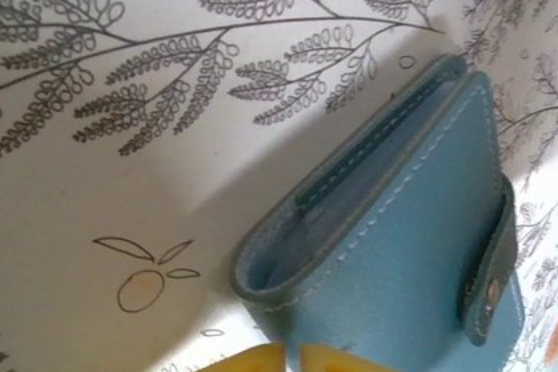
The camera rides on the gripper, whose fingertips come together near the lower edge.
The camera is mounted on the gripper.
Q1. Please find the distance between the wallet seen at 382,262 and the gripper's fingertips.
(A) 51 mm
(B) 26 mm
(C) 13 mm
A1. B

